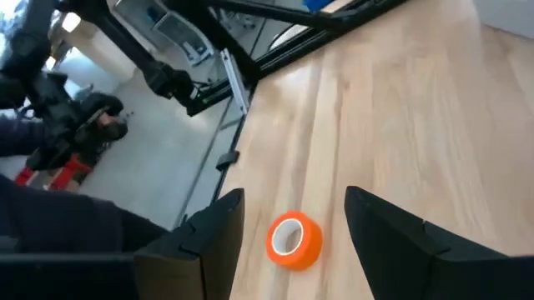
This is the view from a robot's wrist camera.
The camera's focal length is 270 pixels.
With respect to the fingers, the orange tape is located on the right.
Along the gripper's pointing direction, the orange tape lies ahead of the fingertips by 12.5cm.
